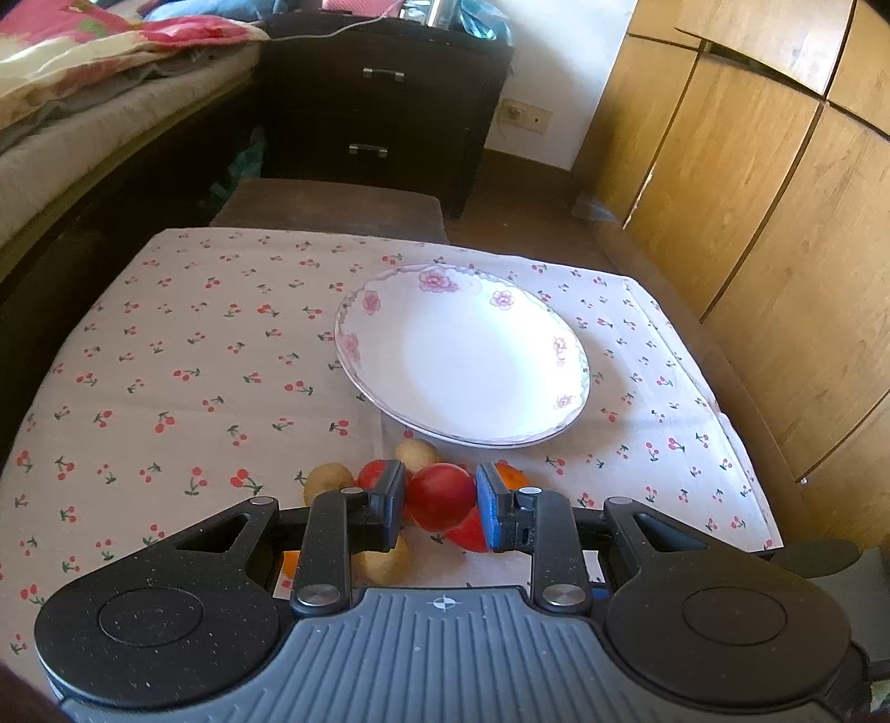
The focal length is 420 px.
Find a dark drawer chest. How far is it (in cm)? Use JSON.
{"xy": [394, 104], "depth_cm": 78.0}
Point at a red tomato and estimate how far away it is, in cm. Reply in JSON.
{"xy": [440, 498], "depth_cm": 14.0}
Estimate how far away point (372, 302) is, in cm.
30.9
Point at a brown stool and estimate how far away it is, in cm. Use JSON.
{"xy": [285, 204], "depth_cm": 43.8}
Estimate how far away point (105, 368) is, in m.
0.222
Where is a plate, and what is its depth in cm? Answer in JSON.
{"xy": [461, 355], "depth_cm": 31.4}
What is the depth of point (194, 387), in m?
0.238
